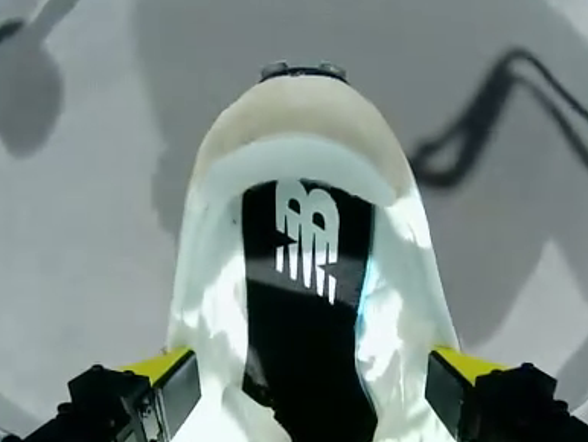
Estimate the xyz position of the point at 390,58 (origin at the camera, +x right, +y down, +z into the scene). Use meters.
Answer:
(0.054, -0.094, 0.164)

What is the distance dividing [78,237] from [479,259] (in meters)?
0.27

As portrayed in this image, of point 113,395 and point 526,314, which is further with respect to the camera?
point 526,314

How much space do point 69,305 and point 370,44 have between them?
0.27 m

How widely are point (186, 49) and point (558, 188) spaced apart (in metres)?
0.27

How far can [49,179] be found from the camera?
0.586 ft

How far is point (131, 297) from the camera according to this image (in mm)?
194

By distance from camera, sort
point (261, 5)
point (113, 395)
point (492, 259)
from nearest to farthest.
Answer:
point (113, 395) < point (261, 5) < point (492, 259)

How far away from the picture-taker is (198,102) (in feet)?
0.56

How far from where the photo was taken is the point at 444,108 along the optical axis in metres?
0.17

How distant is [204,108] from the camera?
0.17m

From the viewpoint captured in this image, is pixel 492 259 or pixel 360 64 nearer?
pixel 360 64

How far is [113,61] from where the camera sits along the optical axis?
164 mm

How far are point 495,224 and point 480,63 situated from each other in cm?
10.6

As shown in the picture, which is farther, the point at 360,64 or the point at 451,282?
the point at 451,282

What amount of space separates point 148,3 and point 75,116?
86 millimetres

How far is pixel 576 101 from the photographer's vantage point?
0.16 meters

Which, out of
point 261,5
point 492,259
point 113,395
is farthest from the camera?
point 492,259

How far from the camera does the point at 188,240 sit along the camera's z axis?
0.335ft

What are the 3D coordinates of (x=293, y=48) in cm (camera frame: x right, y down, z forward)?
(-0.2, -9.7, 16.4)

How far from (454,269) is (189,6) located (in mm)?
234

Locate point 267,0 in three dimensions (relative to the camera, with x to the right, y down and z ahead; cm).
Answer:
(-1.7, -12.9, 15.8)

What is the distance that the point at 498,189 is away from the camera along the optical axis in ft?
0.58
